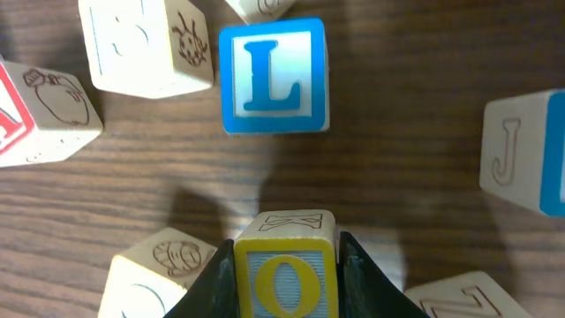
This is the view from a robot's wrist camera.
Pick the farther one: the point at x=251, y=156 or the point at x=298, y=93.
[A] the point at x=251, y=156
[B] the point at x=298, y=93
A
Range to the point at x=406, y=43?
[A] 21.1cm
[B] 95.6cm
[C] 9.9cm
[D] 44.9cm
C
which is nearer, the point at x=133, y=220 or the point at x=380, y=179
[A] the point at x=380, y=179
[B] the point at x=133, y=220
A
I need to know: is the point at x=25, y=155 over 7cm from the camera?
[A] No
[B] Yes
B
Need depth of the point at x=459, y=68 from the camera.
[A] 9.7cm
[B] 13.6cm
A
